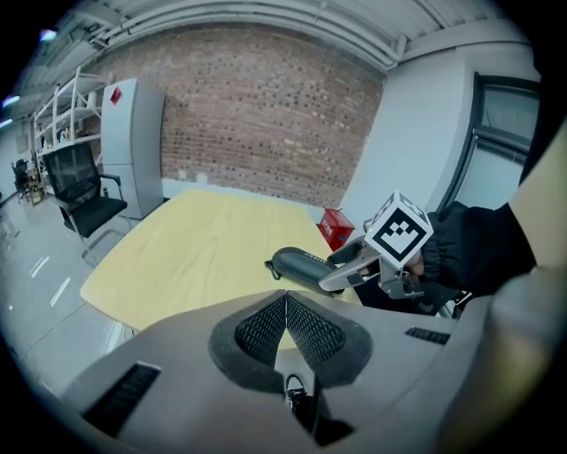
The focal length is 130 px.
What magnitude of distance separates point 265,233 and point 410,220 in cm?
34.4

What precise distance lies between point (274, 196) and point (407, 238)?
174.9cm

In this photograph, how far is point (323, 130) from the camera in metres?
1.384

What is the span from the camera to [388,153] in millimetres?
1147

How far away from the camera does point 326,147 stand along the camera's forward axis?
1.502m

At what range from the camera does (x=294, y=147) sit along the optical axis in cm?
147.6

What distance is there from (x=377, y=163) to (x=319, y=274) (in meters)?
1.687

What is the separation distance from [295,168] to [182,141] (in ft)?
4.832

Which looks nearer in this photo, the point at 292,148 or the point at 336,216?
the point at 336,216

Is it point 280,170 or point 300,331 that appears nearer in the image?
point 300,331

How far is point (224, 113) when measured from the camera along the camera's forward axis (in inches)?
45.35

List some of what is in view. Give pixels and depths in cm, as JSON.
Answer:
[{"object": "table", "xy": [195, 258], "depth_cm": 25.2}, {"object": "case", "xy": [301, 267], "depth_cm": 24.4}]

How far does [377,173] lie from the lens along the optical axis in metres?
1.304

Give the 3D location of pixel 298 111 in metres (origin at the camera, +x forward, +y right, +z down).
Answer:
(1.241, 0.134, -1.304)

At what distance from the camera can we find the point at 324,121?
132.4cm

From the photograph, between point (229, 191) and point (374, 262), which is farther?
point (229, 191)

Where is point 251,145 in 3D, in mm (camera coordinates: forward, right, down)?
(1407, -412, -943)

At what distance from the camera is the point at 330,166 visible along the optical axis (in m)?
1.642
